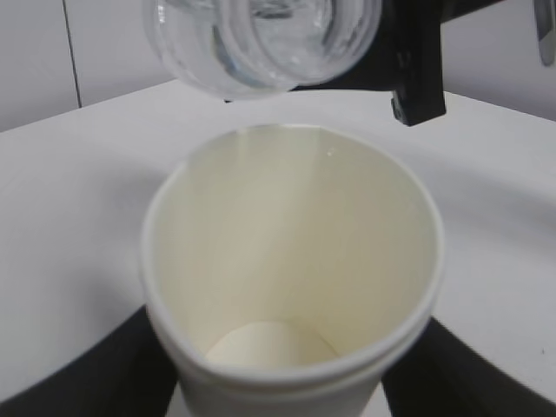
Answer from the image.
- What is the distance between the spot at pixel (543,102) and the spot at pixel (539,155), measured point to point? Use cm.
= 16.4
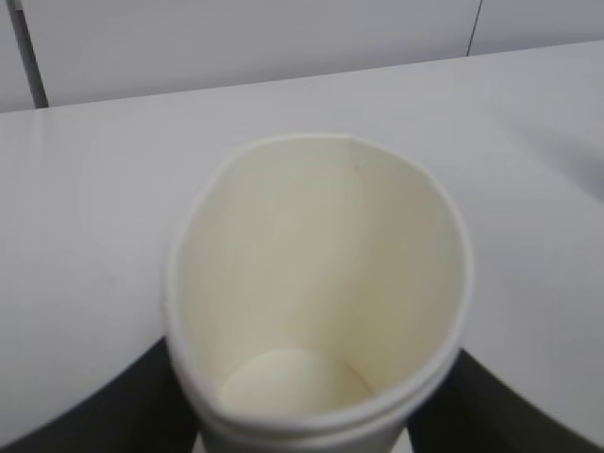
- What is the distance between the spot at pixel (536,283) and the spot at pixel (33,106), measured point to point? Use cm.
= 32.2
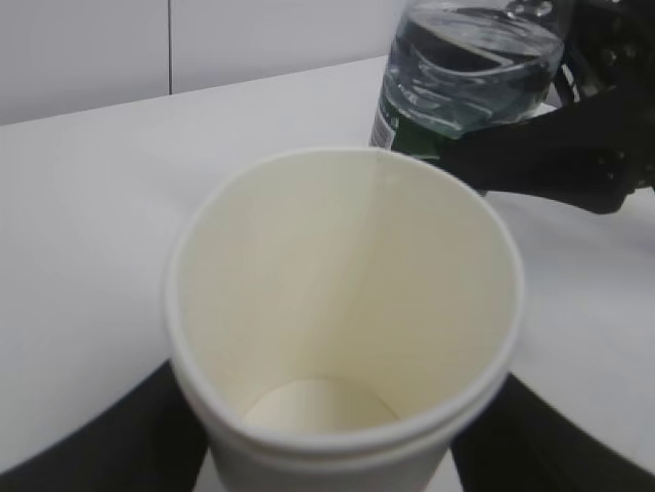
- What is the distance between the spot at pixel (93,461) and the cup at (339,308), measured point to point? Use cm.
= 8.1
